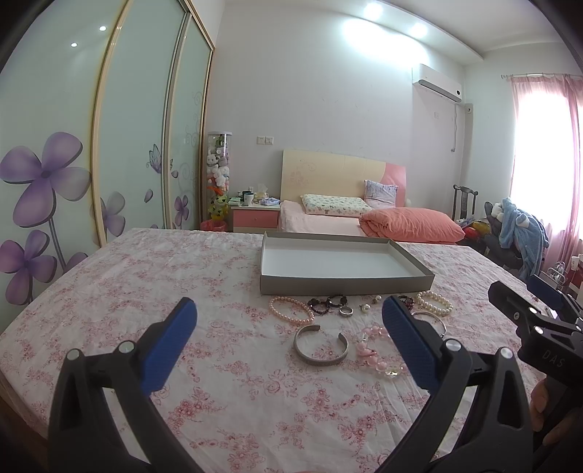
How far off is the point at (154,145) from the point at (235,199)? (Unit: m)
approximately 1.08 m

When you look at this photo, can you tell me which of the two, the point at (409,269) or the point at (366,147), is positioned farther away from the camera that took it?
the point at (366,147)

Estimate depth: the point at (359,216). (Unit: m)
approximately 2.01 m

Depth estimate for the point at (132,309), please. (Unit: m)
approximately 0.26 m

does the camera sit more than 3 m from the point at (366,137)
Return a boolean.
false

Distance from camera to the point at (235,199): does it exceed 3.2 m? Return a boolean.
false

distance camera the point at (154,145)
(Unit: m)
approximately 1.21 m

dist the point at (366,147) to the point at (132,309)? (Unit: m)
approximately 2.60 m

